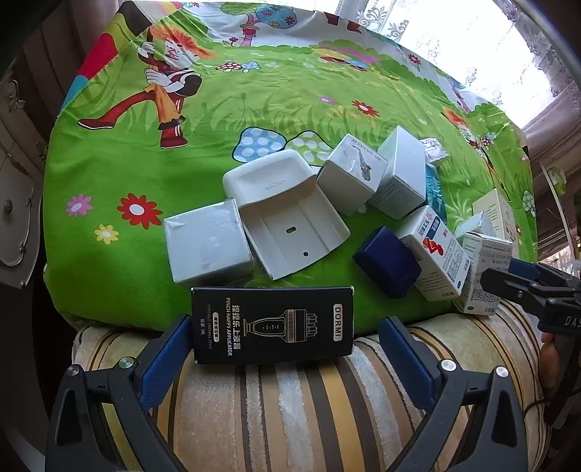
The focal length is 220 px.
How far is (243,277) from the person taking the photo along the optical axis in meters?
0.137

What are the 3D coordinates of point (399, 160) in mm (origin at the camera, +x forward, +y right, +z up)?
(156, 92, 74)

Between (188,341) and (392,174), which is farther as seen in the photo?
(392,174)

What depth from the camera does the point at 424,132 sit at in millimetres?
263

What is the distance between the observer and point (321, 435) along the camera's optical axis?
0.248ft

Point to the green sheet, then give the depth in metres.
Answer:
(119, 174), 0.131 metres

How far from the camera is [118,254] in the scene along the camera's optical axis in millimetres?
115

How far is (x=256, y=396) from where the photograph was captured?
0.302ft

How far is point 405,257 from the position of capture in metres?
0.147

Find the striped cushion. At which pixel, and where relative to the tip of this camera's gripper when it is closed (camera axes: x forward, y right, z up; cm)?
(297, 399), offset (-3.9, 0.6, -3.7)

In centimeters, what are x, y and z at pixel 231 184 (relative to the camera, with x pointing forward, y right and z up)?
(14.2, -3.7, 4.5)

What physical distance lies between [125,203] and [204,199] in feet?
0.208

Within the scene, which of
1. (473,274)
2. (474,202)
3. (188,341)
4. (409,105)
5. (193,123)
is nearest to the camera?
(188,341)

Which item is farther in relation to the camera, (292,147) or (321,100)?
(321,100)

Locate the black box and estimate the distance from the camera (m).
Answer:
(273, 337), 0.102 m

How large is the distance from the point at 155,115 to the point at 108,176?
97 mm

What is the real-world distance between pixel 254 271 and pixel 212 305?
5.2 centimetres

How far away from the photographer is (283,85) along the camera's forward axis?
22.8 centimetres

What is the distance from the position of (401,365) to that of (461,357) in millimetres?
81

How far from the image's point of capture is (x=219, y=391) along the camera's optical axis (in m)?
0.092
